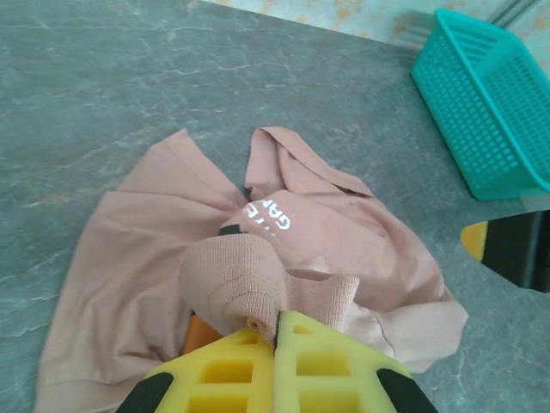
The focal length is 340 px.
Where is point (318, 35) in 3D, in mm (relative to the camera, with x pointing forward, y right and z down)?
(568, 80, -290)

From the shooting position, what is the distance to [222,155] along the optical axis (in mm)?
380

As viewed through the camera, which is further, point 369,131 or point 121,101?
point 369,131

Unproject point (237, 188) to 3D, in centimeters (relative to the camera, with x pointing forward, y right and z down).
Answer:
(37.0, -3.6, -2.1)

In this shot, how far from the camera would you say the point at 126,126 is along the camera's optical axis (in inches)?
13.64

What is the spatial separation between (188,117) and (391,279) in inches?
11.13

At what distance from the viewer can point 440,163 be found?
55.3 centimetres

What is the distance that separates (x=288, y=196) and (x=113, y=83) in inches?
8.87

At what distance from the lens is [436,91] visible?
0.579m

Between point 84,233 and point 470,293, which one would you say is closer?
point 84,233

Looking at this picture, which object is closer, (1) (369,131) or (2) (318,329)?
(2) (318,329)

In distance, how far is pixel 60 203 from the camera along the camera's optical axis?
28.8 centimetres

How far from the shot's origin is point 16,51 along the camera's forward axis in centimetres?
33.2

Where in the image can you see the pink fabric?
(236, 280)

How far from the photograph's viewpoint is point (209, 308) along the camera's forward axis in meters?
0.099

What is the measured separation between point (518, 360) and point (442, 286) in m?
0.189

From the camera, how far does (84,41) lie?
0.370 m

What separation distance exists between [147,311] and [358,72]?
1.644 feet
